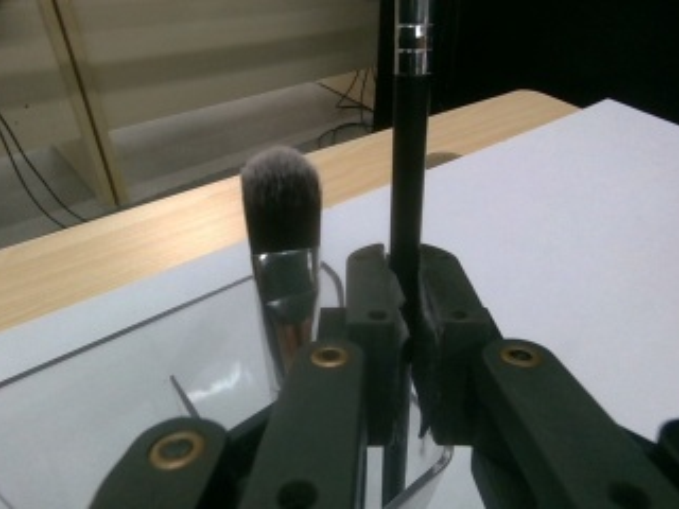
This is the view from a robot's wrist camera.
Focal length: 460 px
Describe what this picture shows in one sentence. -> A dark robotic gripper holds a thin black stick with a shiny metal band, next to a soft-bristled brush standing in a clear container on a white-covered table.
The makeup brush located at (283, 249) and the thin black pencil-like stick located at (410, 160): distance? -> 4.0 centimetres.
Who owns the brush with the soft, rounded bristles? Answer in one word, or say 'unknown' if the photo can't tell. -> Unknown
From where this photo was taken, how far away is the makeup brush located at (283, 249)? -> 11.2 centimetres.
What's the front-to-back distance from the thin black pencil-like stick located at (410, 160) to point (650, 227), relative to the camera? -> 23.5 centimetres.
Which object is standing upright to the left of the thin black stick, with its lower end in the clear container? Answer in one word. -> Brush
